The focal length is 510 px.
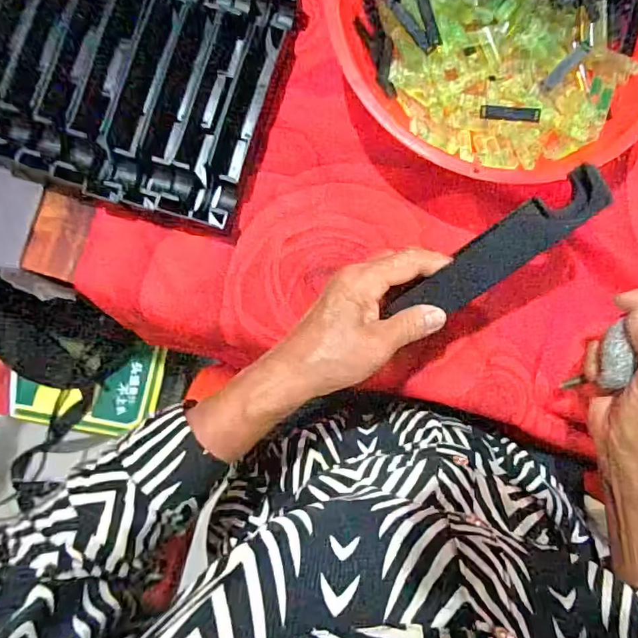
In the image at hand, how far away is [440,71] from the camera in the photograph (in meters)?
0.39

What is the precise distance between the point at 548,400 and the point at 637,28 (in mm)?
295

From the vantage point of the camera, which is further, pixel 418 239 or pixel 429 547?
pixel 418 239

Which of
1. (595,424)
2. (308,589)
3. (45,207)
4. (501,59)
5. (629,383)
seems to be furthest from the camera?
(45,207)

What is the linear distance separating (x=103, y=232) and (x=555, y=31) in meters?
0.38

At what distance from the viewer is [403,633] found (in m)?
0.20

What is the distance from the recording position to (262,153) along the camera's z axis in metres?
0.42

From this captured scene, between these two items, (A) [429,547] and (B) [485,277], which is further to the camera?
(B) [485,277]

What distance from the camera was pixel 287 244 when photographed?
407mm

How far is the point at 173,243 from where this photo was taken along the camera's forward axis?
0.41 m

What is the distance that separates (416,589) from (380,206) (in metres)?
0.28

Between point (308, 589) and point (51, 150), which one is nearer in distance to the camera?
point (308, 589)

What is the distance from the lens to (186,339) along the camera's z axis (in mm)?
413

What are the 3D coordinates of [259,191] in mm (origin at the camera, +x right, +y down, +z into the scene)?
(-41, -98, 413)

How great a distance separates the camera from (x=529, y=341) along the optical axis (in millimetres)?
389

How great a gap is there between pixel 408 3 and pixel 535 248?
212 millimetres

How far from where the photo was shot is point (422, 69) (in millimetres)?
386

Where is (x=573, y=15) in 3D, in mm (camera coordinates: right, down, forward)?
(193, -229, 359)

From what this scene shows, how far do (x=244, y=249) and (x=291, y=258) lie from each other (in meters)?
0.04

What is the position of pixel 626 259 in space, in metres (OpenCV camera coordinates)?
(0.258, -0.050, 0.387)

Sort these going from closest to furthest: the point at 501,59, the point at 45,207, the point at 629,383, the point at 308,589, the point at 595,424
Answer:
the point at 308,589 < the point at 629,383 < the point at 595,424 < the point at 501,59 < the point at 45,207

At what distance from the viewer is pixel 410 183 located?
0.41 meters

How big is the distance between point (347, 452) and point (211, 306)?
0.513 feet
